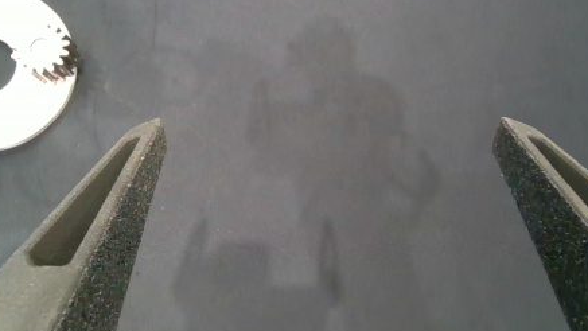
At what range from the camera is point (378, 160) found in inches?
14.84

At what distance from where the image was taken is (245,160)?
363 mm

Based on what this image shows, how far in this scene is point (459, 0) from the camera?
41.0 cm

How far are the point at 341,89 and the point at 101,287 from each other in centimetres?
32.2

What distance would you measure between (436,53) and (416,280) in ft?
0.67

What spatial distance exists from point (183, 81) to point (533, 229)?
313 mm

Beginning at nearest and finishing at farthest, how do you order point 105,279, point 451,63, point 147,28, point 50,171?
1. point 105,279
2. point 50,171
3. point 147,28
4. point 451,63

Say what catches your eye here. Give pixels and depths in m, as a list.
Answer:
- disc [2,124]: 0.338 m

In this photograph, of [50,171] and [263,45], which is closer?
[50,171]

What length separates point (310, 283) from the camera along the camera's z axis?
355 mm

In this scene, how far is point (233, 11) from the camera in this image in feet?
1.25

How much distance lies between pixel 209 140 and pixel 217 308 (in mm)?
134

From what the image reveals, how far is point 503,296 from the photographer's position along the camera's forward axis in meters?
0.37

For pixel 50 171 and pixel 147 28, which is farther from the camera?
pixel 147 28

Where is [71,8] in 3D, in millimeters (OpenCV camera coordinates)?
(-189, -133, 364)

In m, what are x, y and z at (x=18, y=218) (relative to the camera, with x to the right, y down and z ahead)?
(-0.213, 0.041, 0.335)

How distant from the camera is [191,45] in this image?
37.2cm

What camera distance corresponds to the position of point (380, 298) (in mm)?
360
